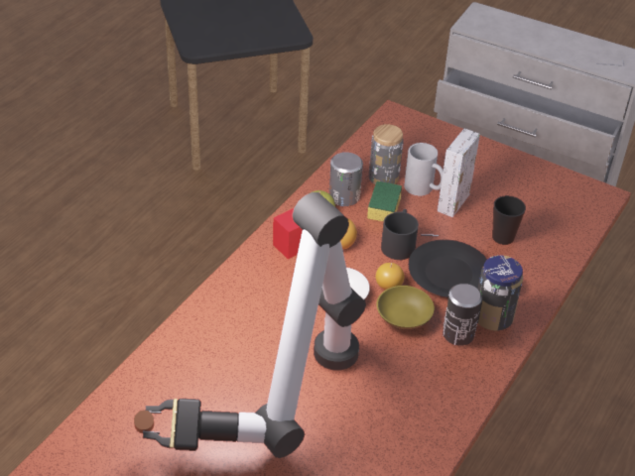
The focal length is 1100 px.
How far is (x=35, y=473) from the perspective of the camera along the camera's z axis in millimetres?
1987

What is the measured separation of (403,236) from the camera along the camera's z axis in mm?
2388

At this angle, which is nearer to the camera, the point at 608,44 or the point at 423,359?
the point at 423,359

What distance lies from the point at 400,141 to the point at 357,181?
13.9 cm

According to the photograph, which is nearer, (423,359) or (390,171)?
(423,359)

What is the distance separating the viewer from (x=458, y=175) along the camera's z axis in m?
2.46

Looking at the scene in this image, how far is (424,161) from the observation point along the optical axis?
2.53 meters

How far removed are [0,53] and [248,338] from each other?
8.093ft

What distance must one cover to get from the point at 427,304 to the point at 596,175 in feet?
4.04

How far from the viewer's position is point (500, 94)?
349.7 cm

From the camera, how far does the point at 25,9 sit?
4.50m

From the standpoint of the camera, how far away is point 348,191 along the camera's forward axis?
8.291 feet

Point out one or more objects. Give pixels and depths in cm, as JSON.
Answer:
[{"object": "plate", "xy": [445, 266], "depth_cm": 242.2}, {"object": "bowl", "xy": [405, 306], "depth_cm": 232.5}]

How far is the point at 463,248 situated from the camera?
96.48 inches

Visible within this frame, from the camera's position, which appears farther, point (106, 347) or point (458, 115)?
point (458, 115)

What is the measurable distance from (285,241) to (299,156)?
1.49 meters

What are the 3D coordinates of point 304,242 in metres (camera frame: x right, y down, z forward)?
(-0.023, 0.008, 1.919)

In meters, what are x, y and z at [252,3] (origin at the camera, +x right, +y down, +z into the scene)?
(-0.220, -0.796, 3.720)
